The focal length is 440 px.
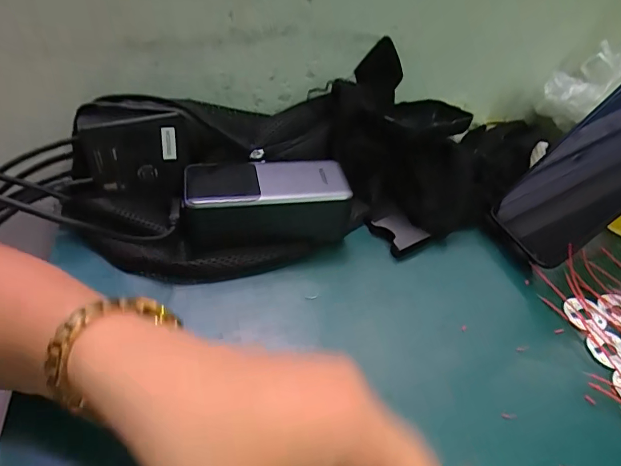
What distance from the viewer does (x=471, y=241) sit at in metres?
0.395

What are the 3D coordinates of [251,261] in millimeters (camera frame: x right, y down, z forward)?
(-46, 23, 348)

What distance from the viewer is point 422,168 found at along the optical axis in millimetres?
371

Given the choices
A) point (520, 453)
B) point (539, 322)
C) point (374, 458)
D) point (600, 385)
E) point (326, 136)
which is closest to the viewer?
point (374, 458)

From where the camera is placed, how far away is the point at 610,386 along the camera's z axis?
0.307 meters

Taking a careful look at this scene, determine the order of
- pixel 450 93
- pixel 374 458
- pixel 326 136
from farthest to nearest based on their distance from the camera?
1. pixel 450 93
2. pixel 326 136
3. pixel 374 458

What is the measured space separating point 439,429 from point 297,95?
0.310m

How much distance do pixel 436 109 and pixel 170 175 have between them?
26.9 cm

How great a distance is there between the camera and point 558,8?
1.400 ft

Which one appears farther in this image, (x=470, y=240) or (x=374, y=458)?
(x=470, y=240)

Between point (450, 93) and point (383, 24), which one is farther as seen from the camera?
point (450, 93)

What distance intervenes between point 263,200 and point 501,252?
0.707ft

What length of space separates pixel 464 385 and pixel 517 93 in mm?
329

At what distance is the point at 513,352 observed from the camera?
1.053 feet

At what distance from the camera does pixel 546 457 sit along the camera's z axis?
272 mm

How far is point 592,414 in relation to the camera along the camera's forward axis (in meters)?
0.294

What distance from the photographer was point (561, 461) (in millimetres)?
271

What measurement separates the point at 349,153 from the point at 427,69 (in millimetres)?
119

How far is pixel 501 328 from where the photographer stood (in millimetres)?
337

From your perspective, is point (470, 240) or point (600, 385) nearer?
point (600, 385)

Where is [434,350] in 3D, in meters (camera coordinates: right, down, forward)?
(0.090, 0.086, 0.324)

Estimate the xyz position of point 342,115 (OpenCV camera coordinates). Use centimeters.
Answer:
(2.7, -10.1, 38.4)

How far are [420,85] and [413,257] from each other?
172 mm
